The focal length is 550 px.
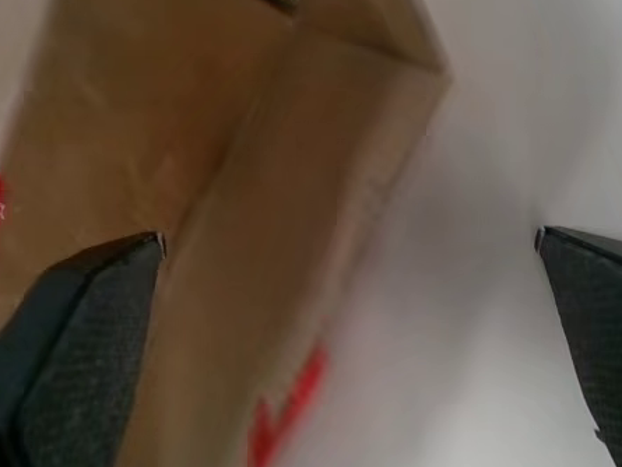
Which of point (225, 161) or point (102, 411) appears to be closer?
point (102, 411)

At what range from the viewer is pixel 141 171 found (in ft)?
0.39

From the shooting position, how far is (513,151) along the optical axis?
9.9cm

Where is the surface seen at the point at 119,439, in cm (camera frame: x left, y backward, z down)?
(2.7, -7.9, 2.9)

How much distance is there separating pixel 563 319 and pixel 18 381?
0.254 feet

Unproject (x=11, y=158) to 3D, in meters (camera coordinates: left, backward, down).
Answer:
(0.054, -0.100, -0.014)

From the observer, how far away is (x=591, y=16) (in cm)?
9.1

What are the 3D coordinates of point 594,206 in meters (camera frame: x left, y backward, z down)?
(-0.049, -0.094, -0.005)

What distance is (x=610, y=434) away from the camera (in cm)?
7.9

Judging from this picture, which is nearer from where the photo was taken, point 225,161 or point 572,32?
point 572,32

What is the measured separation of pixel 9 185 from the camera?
10.3 centimetres

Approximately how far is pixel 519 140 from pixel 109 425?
0.264 feet

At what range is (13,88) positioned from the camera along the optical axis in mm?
91

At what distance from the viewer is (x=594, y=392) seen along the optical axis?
0.271 feet

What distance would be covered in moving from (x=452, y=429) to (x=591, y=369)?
0.03 metres

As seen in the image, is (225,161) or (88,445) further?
(225,161)

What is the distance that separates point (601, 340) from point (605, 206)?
0.03 m

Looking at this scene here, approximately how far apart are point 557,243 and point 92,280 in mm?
74

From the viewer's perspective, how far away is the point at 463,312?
10.7 cm

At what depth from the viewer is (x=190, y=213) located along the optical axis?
0.13m

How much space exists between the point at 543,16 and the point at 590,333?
0.180 feet
